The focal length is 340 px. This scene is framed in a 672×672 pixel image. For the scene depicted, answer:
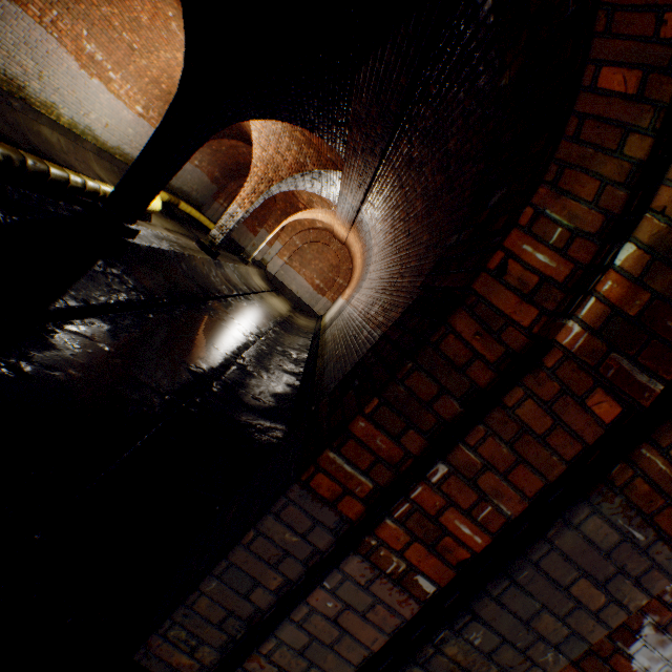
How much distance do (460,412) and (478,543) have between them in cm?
48

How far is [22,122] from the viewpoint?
26.7ft

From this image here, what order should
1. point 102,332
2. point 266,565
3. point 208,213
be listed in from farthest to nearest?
1. point 208,213
2. point 102,332
3. point 266,565

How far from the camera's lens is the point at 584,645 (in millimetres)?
1208

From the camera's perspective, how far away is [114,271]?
5.48m

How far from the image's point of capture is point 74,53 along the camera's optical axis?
329 inches

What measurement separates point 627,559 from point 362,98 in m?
5.78

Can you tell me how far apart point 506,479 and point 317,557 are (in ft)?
2.70

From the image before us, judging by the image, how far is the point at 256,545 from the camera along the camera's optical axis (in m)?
1.39

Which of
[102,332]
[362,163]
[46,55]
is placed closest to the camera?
[102,332]

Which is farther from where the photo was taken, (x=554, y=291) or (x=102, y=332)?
(x=102, y=332)

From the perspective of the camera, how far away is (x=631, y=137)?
1.15m

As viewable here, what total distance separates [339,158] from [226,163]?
12.4 metres

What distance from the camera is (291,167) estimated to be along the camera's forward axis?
9984 mm

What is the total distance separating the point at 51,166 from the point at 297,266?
15586 millimetres

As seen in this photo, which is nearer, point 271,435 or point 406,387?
point 406,387

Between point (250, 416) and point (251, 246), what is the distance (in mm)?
12544

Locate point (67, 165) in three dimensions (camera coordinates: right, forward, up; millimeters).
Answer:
(-7067, 8852, 4495)

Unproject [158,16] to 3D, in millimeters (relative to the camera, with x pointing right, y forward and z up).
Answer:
(-4415, 8336, 7932)

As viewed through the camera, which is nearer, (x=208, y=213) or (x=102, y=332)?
(x=102, y=332)

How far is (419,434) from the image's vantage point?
4.38 feet

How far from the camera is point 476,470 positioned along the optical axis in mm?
1196

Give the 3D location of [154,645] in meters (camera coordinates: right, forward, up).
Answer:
(-0.78, 1.45, -1.33)
